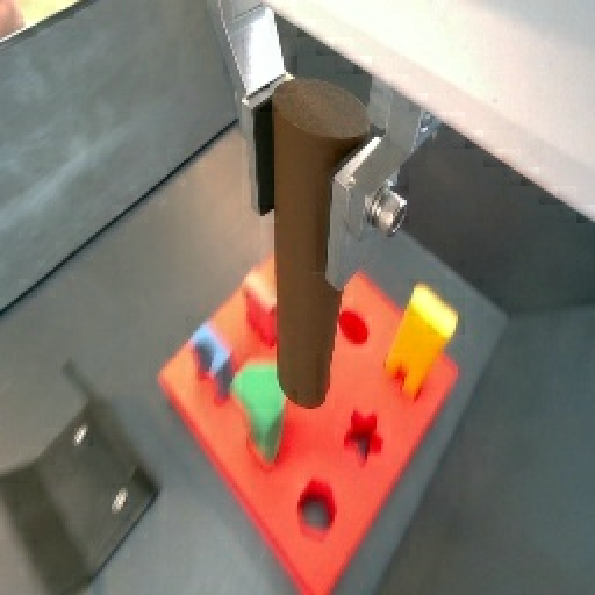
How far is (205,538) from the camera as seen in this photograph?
365 millimetres

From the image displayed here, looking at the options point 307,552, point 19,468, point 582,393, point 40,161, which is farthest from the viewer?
point 40,161

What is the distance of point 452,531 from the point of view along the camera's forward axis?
0.34 meters

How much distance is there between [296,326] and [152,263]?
38.8 cm

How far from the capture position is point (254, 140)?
131 millimetres

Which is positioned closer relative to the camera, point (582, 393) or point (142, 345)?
point (582, 393)

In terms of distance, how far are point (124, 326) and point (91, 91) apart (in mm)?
264

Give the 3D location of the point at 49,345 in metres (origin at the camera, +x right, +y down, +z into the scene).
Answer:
(-0.302, 0.045, 0.451)

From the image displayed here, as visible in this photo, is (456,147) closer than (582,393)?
No

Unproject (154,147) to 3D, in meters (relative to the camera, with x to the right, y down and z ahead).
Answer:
(-0.212, -0.175, 0.561)

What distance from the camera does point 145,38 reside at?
21.76 inches

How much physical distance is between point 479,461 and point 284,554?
0.21m

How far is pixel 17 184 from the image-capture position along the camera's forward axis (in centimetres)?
47.0

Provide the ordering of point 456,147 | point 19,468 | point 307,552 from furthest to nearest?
point 456,147 > point 19,468 > point 307,552

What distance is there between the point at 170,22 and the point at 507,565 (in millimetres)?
676

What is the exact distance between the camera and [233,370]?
36.0 centimetres

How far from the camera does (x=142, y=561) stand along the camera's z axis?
355mm

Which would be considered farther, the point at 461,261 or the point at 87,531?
the point at 461,261

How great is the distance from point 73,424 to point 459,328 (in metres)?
0.47

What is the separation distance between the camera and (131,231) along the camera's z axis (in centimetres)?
53.0

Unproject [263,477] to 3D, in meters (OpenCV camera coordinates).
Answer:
(-0.026, 0.128, 0.344)

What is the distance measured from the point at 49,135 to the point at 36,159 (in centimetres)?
3.0

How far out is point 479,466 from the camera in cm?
36.3
